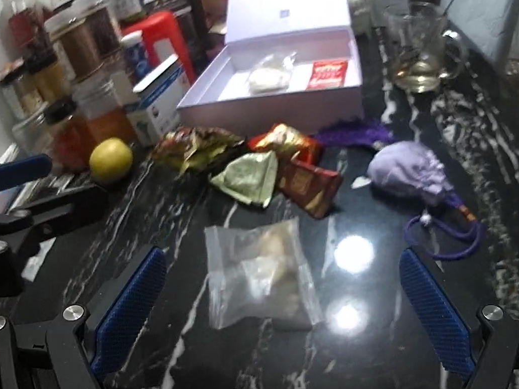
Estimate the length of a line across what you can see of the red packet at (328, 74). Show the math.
Physical span ≈ 5.4 cm
Edge pixels: (310, 74), (346, 74)
Apparent span = 346 - 310 = 36 px
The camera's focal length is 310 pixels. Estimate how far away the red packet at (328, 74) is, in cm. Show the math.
Depth = focal length · physical span / apparent span = 310 · 5.4 / 36 = 46.5 cm
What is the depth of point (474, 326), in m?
0.07
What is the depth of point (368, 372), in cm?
15.5
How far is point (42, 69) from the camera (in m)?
0.38
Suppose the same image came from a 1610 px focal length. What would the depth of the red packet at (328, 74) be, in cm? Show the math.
Depth = focal length · physical span / apparent span = 1610 · 5.4 / 36 = 241.5 cm
